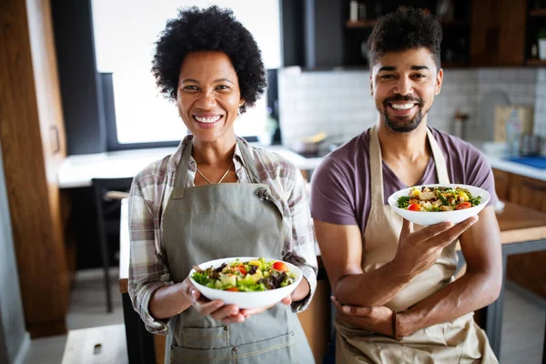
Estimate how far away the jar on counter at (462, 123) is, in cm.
475.2
